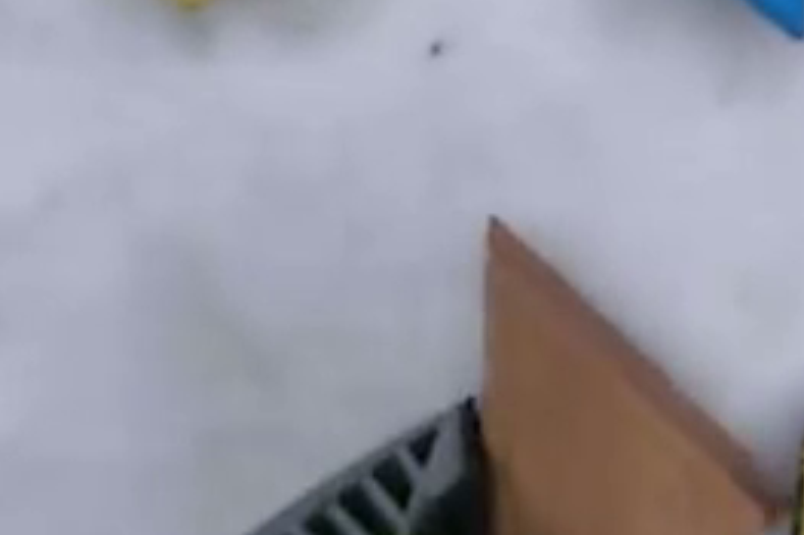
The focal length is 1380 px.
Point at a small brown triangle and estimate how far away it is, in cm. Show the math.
Position in the image: (570, 429)
Opposite edges: (494, 470), (760, 468)
Size in the image = sqrt((760 - 494)^2 + (470 - 468)^2) = 266 px
Actual size ≈ 2.3 cm
Distance from the camera = focal length * actual size / size in the image = 1380 * 2.3 / 266 = 11.9 cm
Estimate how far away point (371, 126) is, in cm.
11.3
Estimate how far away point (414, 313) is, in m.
0.120
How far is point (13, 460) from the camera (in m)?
0.128
